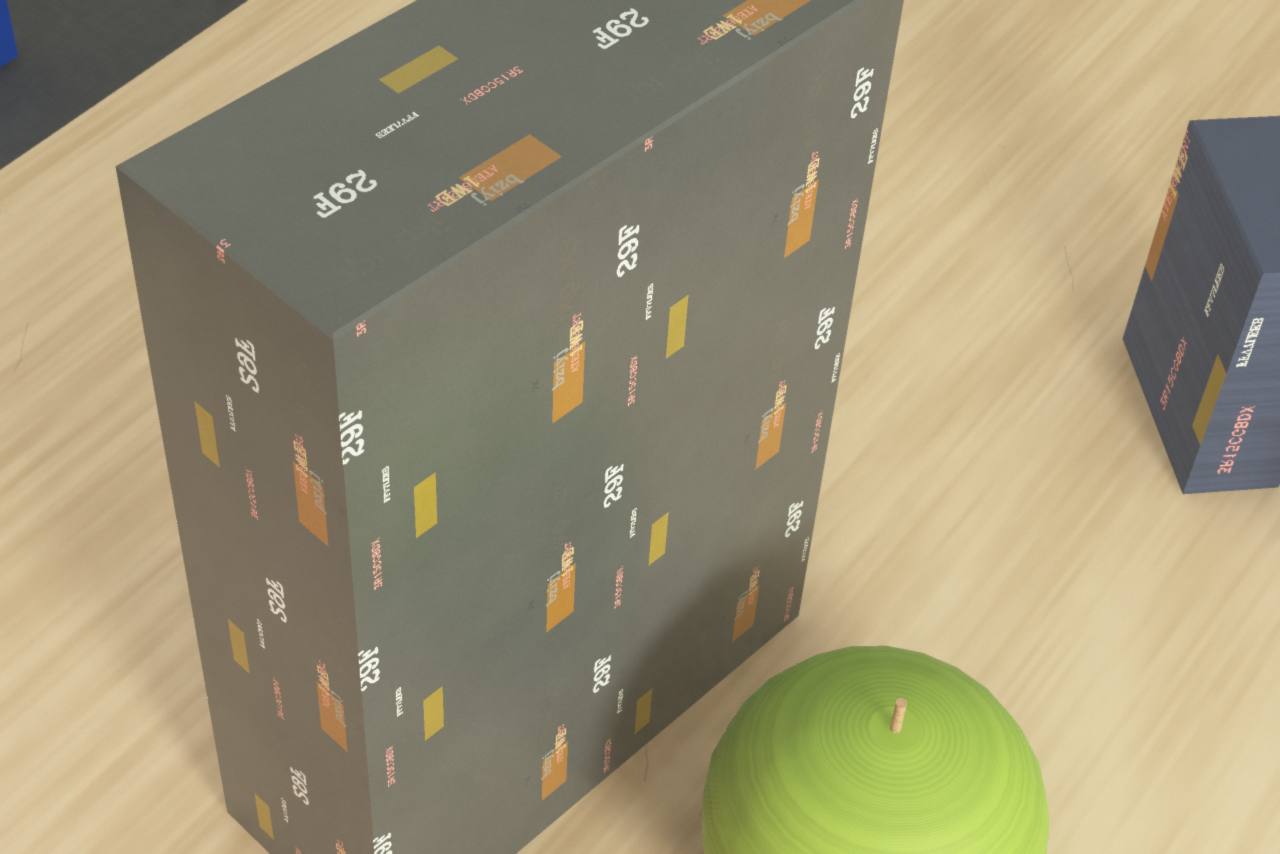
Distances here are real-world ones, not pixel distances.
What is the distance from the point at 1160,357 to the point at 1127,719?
12.2 centimetres

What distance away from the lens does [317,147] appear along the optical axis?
398mm

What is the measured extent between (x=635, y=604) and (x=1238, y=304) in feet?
0.641

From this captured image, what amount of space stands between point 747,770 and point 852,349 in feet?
0.692

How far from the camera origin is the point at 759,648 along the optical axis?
23.52 inches

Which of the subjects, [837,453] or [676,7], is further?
[837,453]

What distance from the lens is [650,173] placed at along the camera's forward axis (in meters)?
0.413

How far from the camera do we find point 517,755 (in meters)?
0.518

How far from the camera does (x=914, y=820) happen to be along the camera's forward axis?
1.577 feet

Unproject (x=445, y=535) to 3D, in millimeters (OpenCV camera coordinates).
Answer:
(-39, 22, 432)

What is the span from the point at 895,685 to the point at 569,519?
0.090 m

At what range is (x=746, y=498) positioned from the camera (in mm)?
533

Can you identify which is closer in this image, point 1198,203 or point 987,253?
point 1198,203

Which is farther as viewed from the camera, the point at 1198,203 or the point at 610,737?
the point at 1198,203

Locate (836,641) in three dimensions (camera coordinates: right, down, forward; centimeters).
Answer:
(5.4, 5.9, 60.1)

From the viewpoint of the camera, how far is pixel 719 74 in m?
0.417

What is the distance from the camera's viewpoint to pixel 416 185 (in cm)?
39.2
